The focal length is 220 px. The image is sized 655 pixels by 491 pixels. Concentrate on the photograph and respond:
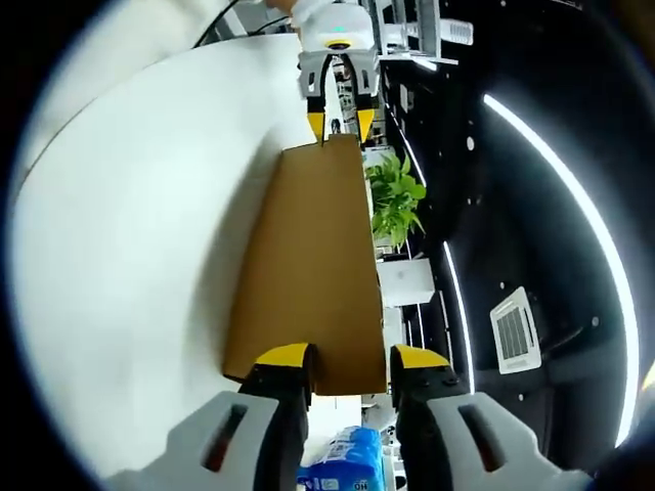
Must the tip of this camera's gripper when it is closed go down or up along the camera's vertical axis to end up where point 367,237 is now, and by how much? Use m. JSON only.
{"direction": "up", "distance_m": 0.064}

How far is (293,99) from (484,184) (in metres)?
3.170

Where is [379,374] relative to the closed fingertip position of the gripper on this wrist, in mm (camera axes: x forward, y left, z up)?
(-23, -8, -15)

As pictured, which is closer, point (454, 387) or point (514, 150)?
point (454, 387)

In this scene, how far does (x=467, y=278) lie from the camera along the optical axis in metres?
3.378

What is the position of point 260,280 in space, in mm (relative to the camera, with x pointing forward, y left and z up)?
(154, 64, -24)

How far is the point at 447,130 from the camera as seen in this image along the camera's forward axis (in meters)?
3.210

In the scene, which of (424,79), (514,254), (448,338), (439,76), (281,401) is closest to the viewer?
(281,401)

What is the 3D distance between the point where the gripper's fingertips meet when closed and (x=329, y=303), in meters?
0.031

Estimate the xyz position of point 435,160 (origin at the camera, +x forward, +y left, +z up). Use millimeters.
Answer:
(4029, -1933, 1907)

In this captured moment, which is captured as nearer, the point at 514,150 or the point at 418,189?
the point at 418,189

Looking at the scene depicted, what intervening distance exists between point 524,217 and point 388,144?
13.577 ft

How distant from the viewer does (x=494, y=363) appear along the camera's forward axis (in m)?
2.330

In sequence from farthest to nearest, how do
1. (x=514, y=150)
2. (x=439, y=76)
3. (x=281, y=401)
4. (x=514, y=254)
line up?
(x=439, y=76) → (x=514, y=254) → (x=514, y=150) → (x=281, y=401)

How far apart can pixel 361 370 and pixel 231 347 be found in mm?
92

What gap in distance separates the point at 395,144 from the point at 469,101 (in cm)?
286.8

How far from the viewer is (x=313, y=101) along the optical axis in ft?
0.702

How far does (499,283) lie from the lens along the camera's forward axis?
2.405 meters

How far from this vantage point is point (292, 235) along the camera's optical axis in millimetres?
172

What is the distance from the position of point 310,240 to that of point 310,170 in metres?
0.099

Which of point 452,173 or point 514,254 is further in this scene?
point 452,173

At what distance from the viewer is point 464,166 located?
301.5 centimetres

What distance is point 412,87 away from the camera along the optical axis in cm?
387.3

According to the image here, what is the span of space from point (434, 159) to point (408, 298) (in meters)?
3.481

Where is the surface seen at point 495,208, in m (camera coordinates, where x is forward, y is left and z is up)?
(2.389, -2.069, 0.566)

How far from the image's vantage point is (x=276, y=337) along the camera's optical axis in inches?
4.94

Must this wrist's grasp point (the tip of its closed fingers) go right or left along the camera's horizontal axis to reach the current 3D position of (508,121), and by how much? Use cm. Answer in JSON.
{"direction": "right", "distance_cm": 176.6}
